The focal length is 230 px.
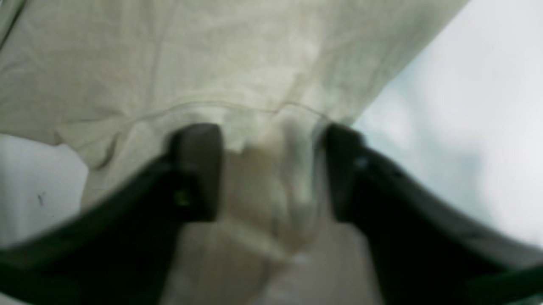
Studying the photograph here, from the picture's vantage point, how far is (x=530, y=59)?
8.8 cm

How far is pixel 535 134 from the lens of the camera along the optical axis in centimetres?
8.7

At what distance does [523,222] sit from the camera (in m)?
0.088

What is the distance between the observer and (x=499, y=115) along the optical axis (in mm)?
93

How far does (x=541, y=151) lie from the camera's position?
8.6 centimetres

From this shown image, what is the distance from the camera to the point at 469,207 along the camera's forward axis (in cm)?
9.7

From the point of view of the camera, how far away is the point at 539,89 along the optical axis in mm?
87

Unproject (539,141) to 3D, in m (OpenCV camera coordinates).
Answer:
(0.101, -0.004, 0.086)

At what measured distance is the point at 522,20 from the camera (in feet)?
0.293

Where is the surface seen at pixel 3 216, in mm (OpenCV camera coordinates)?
(-294, 70, 248)

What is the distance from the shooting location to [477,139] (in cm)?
9.6

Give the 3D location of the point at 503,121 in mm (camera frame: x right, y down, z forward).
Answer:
(93, -13, 92)
